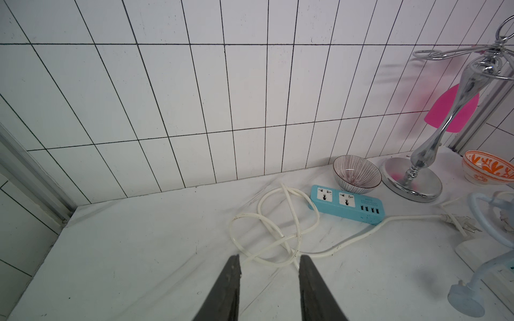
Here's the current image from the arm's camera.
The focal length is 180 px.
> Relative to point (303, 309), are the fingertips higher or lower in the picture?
higher
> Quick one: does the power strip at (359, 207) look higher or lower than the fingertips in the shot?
higher
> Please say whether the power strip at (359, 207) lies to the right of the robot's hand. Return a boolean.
true
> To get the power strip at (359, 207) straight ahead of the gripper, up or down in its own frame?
down
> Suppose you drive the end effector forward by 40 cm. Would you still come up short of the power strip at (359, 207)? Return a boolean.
false
